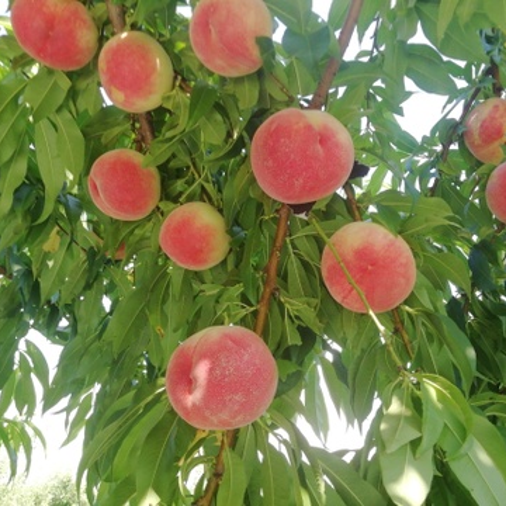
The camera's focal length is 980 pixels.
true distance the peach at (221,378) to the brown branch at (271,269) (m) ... 0.106
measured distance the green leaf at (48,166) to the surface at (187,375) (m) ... 0.254
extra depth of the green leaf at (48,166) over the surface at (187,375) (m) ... 0.150
